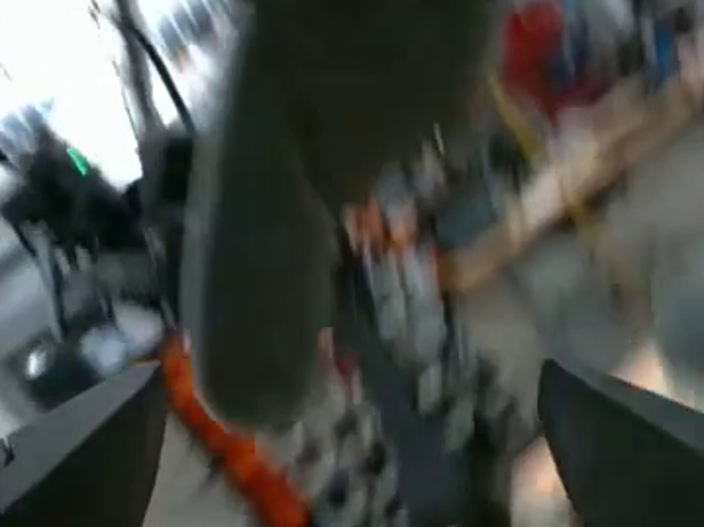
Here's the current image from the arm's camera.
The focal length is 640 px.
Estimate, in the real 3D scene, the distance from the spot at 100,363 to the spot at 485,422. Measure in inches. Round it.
66 in
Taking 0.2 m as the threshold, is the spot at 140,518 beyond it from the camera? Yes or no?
No
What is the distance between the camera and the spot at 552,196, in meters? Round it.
2.58 m
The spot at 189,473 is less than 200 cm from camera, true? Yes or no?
No
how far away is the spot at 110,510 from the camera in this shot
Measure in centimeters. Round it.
8 cm
